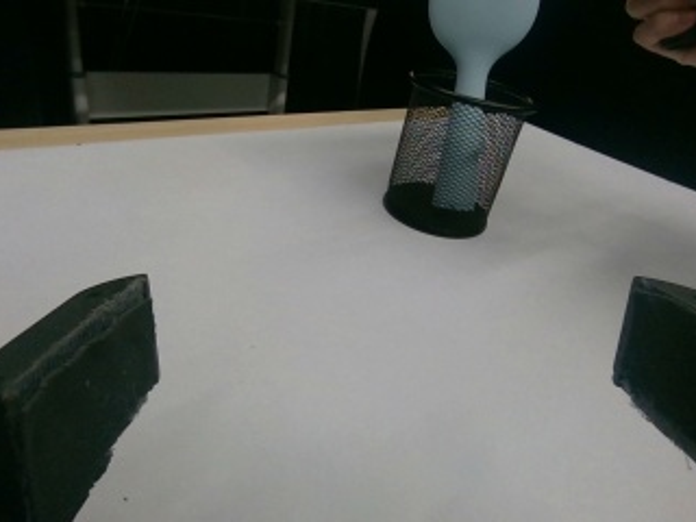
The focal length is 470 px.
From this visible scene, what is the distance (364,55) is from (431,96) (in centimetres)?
191.8

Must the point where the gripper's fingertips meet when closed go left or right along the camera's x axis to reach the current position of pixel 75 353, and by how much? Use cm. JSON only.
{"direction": "left", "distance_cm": 4.4}

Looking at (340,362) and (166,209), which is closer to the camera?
(340,362)

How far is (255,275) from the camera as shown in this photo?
0.265m

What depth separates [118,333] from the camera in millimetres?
70

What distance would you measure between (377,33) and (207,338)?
1.876 metres

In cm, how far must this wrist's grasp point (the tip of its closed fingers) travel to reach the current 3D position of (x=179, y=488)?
10.4

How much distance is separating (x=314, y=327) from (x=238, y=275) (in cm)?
5.6

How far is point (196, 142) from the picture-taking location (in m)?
0.403

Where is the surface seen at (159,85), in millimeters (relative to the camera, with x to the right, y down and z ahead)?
(-693, -645, 1725)

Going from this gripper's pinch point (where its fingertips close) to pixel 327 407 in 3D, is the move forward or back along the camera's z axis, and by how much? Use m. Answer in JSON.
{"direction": "forward", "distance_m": 0.084}

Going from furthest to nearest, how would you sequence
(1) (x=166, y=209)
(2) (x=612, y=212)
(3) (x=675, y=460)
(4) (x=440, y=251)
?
(2) (x=612, y=212) > (4) (x=440, y=251) > (1) (x=166, y=209) > (3) (x=675, y=460)

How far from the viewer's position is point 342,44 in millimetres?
2057

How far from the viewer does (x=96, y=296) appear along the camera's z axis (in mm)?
70

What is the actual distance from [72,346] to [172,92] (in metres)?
1.930

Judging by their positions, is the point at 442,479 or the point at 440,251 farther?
the point at 440,251

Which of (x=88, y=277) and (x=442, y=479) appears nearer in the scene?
(x=442, y=479)

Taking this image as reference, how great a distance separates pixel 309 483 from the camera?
0.167 metres

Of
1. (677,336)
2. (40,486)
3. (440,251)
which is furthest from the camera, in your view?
(440,251)

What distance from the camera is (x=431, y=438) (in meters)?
0.195

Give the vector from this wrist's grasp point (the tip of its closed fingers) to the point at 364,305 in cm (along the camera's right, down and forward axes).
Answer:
(0.0, 1.7, 14.8)

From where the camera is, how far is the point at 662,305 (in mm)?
84

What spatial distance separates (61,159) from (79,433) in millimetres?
334

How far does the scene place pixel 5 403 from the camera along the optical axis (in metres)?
0.049

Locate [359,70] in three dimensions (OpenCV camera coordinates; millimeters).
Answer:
(53, -860, 2131)

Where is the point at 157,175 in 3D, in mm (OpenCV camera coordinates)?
(-139, -63, 343)

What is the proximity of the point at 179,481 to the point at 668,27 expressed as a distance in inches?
14.67
